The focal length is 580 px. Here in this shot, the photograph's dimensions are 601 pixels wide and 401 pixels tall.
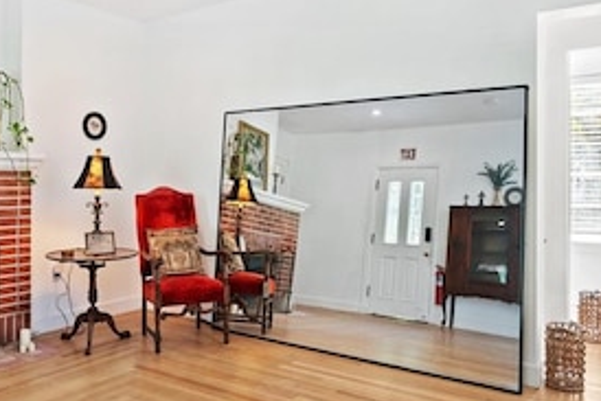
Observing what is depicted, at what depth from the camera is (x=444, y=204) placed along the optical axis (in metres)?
3.79

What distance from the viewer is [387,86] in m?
3.98

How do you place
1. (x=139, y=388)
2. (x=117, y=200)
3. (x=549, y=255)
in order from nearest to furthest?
(x=139, y=388), (x=549, y=255), (x=117, y=200)

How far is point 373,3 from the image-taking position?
401 centimetres

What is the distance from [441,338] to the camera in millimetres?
3785

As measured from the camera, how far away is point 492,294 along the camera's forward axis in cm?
369

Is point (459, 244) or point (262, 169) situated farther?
point (262, 169)

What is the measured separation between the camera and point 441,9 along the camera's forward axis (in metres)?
3.78

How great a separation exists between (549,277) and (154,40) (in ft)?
12.0

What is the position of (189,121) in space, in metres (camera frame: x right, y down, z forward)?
(-0.98, -0.69, 4.93)

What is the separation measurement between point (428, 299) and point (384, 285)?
0.30m

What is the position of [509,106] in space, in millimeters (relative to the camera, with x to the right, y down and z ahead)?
(1210, -568, 3603)

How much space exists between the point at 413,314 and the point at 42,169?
290cm

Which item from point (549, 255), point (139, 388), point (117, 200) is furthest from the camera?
point (117, 200)

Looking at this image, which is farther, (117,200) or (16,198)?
(117,200)

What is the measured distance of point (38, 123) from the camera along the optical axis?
168 inches

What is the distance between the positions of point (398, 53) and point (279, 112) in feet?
3.24

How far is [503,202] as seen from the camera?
12.0ft

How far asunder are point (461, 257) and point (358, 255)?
2.23ft

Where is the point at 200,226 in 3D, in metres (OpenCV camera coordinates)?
(-0.87, 0.21, 4.86)

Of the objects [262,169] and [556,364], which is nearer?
[556,364]

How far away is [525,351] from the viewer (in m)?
3.59

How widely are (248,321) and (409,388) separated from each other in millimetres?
1397
